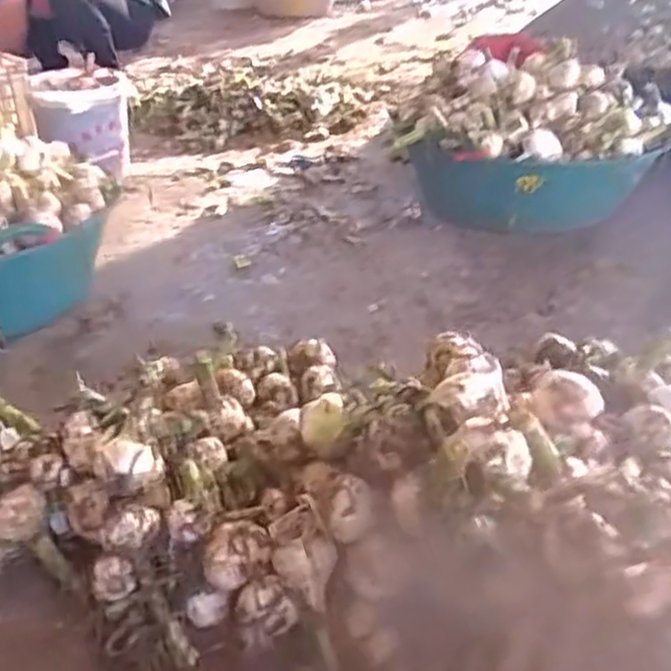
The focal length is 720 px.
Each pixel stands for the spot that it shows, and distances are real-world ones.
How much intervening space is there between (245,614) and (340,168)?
1271mm

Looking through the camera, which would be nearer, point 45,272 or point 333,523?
point 333,523

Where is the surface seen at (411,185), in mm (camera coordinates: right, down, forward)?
(168, -342, 1644)

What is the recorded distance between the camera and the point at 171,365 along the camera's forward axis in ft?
3.30

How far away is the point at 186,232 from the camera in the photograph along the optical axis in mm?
1456

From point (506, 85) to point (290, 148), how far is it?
2.197 feet

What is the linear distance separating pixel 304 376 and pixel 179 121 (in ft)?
4.34

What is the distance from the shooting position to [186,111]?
2.02 metres

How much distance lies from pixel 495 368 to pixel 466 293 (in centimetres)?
50.5

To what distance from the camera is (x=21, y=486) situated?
69.6 cm

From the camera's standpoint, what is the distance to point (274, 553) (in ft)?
2.19

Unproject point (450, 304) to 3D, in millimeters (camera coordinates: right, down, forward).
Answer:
(181, -51, 1178)

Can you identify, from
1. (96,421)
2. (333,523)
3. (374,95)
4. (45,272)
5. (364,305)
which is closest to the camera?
(333,523)

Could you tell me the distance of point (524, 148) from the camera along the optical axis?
1284 millimetres

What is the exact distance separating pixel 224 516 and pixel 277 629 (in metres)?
0.11

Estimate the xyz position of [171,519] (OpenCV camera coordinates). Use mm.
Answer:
(-148, 165, 648)

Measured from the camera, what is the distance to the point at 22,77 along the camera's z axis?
1.62 m

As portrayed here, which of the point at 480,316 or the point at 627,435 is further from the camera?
the point at 480,316

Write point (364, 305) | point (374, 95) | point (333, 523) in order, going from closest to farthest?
point (333, 523)
point (364, 305)
point (374, 95)

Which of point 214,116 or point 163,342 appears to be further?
point 214,116

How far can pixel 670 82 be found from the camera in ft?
5.19

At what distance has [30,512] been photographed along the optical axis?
0.69 metres

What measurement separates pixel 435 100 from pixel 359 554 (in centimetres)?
98.6
